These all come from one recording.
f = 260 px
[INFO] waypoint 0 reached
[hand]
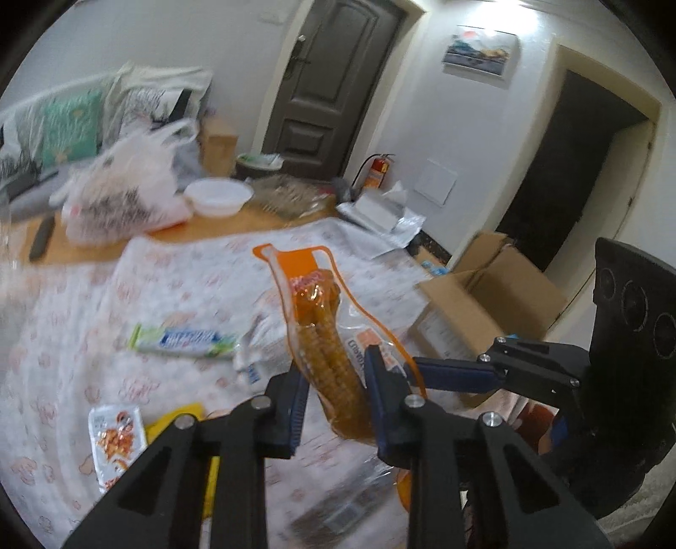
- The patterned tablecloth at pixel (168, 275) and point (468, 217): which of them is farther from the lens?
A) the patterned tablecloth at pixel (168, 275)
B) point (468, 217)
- B
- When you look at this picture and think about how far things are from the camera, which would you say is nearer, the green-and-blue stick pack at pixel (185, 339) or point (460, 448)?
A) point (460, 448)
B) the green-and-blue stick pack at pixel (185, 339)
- A
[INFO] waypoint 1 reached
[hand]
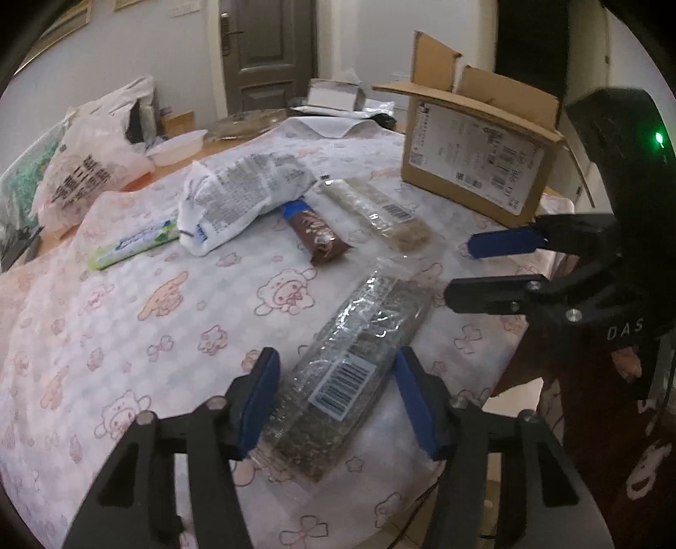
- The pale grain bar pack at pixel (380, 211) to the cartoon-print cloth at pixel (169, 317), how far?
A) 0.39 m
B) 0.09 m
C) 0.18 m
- C
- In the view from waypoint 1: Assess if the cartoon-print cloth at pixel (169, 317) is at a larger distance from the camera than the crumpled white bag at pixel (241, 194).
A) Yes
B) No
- B
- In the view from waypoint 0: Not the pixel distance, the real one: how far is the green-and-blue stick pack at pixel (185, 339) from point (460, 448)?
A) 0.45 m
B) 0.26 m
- B
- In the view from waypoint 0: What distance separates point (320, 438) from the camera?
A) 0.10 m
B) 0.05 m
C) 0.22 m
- C
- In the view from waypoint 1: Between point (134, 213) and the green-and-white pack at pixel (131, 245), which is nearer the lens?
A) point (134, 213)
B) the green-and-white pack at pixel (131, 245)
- B
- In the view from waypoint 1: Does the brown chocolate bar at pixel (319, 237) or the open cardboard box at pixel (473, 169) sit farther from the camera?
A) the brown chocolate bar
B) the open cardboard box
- B
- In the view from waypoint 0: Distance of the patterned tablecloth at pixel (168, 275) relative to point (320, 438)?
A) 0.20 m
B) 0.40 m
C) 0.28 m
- C
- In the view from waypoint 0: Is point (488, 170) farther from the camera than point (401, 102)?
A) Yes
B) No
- B
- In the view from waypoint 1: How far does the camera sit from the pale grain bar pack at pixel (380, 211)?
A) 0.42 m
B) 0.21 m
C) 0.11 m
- B
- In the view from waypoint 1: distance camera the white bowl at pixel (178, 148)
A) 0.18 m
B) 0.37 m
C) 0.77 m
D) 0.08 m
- B
